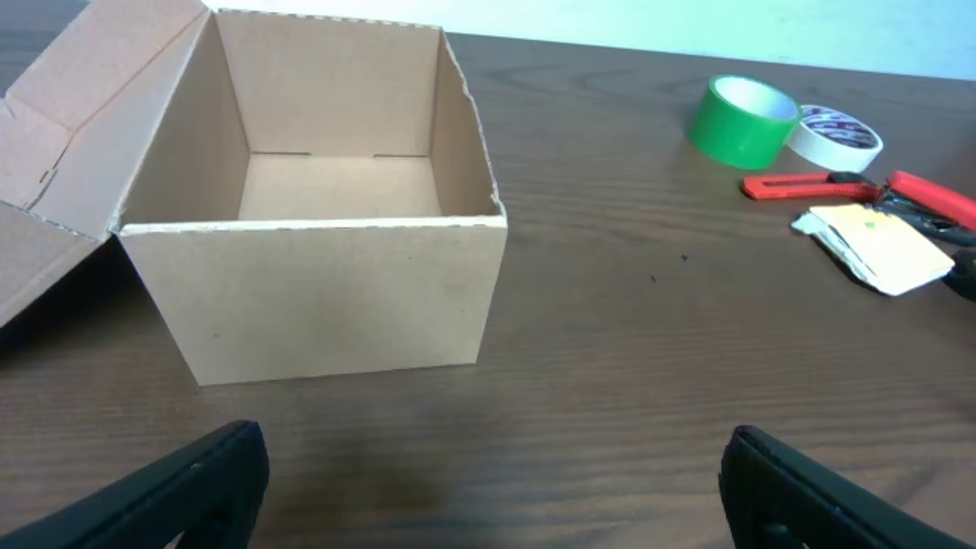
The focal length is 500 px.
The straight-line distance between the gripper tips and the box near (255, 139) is 0.32 m.
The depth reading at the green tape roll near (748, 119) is 0.42 m.
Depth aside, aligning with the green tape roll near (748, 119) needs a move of 0.22 m right and 0.01 m up.
